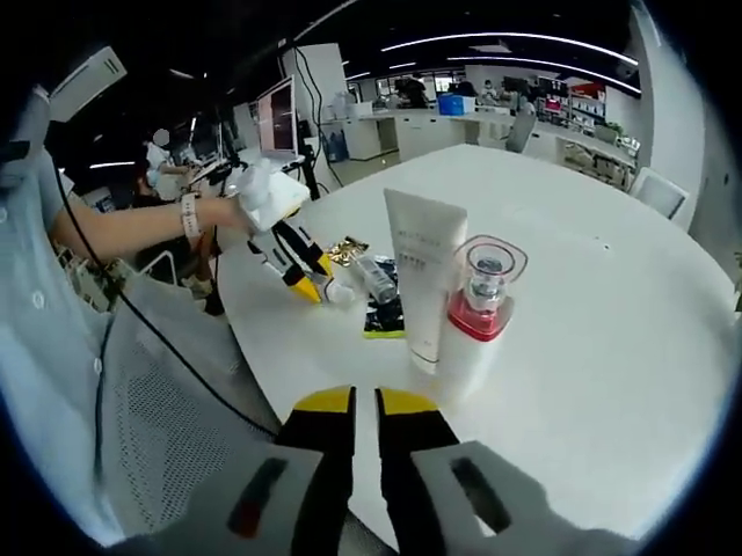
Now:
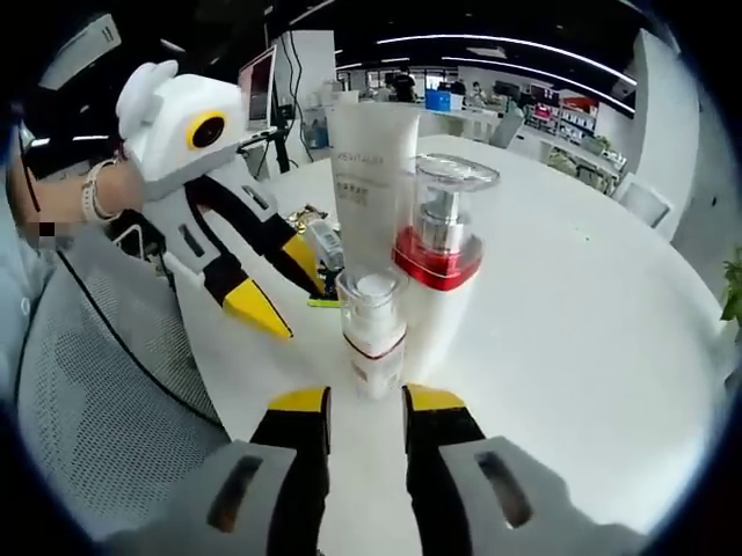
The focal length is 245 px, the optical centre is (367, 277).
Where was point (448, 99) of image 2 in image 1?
[460, 102]
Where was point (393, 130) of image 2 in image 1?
[446, 222]
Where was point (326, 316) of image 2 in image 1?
[381, 347]
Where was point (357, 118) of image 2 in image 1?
[414, 206]
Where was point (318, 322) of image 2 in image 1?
[374, 352]
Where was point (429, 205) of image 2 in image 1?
[476, 284]
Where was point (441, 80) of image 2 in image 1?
[450, 81]
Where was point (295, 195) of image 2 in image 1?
[331, 224]
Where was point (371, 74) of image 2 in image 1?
[381, 82]
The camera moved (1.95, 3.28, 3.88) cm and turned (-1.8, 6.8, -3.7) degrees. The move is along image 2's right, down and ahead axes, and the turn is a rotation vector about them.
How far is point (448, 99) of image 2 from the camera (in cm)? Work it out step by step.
Same point in image 1: (460, 102)
Lens distortion: too large to triangulate
Depth ~ 210.9 cm
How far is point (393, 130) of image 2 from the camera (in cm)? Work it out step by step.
Same point in image 1: (446, 222)
Lens distortion: too large to triangulate
Depth ~ 9.4 cm
